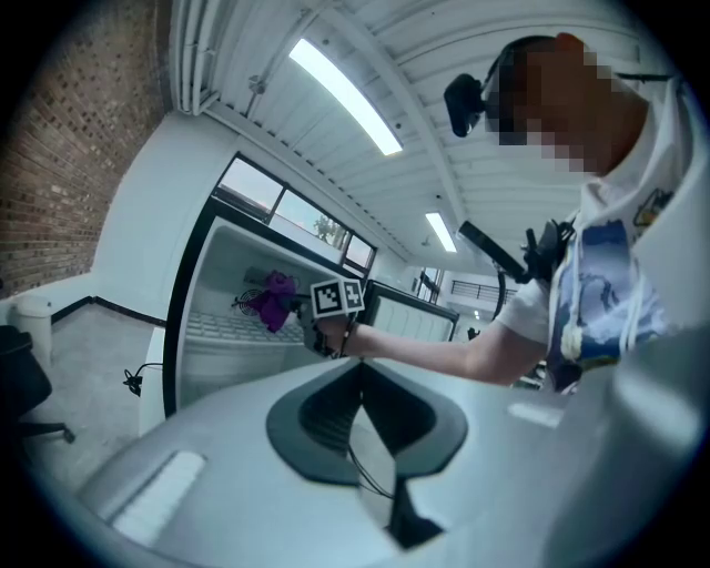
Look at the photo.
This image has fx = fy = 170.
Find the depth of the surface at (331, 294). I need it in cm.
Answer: About 30.9 centimetres.
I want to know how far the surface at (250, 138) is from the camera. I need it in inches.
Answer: About 60.9 inches.
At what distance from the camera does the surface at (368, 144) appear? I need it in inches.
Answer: About 62.0 inches.
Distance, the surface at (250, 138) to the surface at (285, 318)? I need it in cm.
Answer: About 252.0 centimetres.
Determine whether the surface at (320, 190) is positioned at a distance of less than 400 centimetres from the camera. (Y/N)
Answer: Y.
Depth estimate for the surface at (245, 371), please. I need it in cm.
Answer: About 42.3 centimetres.
